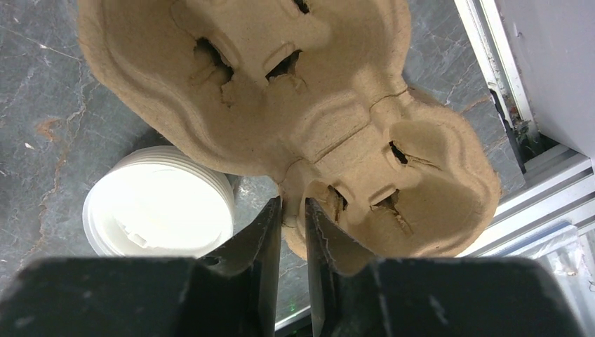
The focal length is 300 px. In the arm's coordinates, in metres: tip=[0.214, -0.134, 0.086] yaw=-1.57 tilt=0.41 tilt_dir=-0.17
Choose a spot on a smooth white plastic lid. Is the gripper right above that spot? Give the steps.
Smooth white plastic lid: pixel (158, 210)
Going straight down, the gripper lands at: (292, 203)
Offset right in the picture ≈ -0.086 m
Offset up in the picture ≈ -0.031 m
Picture right, in the arm's axes = (cos(yaw), sin(yaw)) = (cos(-1.57), sin(-1.57)) = (0.001, -1.000)
Picture up, in the arm's axes = (-sin(yaw), cos(yaw)) = (1.000, 0.001)
Move = offset right × picture right + offset up × picture up = -0.086 × (0.001, -1.000) + (-0.031) × (1.000, 0.001) = (-0.031, 0.086) m
Target = tip + move = (0.214, -0.134) + (-0.031, 0.086) = (0.183, -0.048) m
Distance to move = √((-0.031)² + 0.086²) = 0.091 m
Lined up (within 0.02 m)? 0.091 ≥ 0.02, so no
